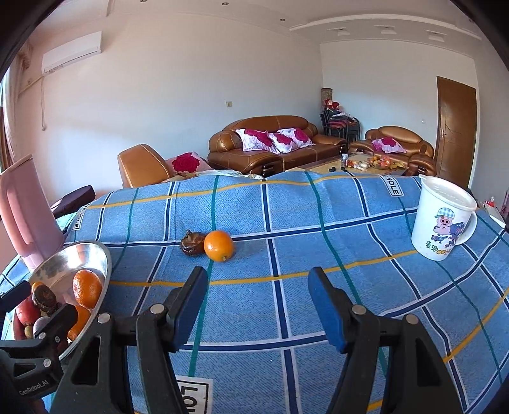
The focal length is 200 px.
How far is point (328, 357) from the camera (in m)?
0.12
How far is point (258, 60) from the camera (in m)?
2.43
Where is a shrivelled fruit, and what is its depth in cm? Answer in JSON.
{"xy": [191, 243], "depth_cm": 24.5}
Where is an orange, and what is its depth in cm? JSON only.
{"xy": [219, 245], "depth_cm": 22.9}
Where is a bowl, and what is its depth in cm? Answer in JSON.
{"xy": [99, 255], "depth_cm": 21.2}
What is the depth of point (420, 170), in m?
2.02
